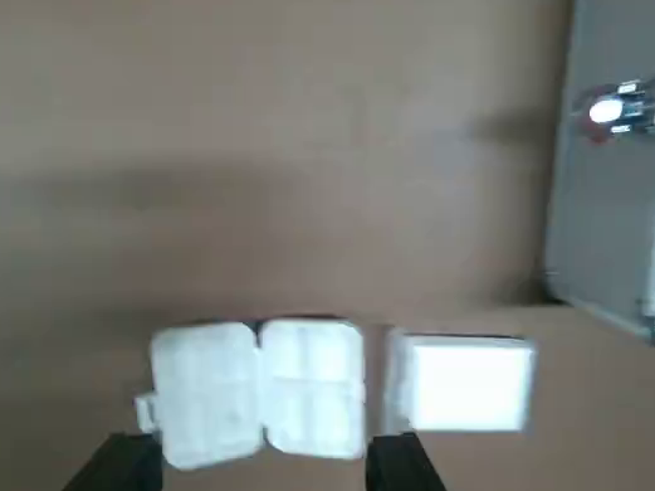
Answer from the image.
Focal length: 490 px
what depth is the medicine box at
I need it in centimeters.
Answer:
37.1
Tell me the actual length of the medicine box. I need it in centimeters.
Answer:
16.7
